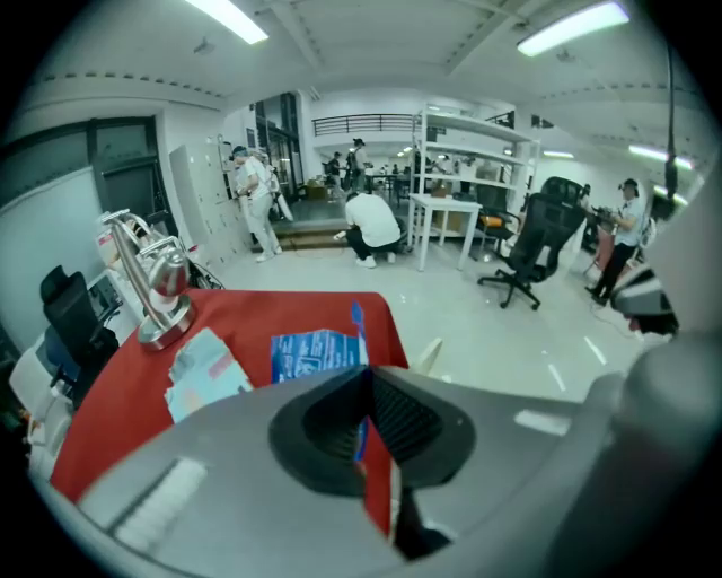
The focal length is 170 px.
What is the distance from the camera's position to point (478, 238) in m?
2.595

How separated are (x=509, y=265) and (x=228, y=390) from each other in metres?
1.785

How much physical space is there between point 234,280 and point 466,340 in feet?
8.424

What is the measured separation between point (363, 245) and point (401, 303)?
77.0 cm

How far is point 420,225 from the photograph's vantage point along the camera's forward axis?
237.5 centimetres

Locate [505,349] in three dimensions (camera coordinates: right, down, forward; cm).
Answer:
(102.1, 49.0, 96.0)

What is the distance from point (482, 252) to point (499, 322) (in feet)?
4.869

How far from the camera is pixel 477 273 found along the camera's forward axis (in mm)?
1778

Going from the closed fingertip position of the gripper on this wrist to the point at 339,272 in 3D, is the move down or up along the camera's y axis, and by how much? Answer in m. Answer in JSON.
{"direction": "up", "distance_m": 0.153}

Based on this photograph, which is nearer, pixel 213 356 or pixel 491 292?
pixel 213 356

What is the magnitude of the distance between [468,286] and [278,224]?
11.196ft

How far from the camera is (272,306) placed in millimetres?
289

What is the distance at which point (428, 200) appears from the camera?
5.268 feet

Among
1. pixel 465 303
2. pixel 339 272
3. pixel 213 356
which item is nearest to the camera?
pixel 213 356

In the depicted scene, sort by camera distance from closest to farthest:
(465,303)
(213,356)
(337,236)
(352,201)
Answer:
(213,356) → (465,303) → (352,201) → (337,236)

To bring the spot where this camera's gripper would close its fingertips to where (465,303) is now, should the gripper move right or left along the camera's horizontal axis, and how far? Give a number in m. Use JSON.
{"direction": "right", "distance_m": 0.910}

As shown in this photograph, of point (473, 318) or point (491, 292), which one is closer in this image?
point (473, 318)

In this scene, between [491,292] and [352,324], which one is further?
[491,292]

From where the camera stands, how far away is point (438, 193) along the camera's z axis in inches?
66.31

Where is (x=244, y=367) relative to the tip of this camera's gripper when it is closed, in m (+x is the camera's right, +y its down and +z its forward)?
(-0.168, 0.063, 0.076)

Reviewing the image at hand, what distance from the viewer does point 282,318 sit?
10.30 inches

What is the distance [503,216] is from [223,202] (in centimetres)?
344.0

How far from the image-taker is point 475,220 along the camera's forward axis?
152.8 cm

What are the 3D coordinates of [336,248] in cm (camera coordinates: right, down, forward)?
(-39.7, -47.9, 245.6)

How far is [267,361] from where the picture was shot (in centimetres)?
19.6

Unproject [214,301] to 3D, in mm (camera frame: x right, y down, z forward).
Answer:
(-327, 46, 302)

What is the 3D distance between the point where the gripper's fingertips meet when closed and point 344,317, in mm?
155
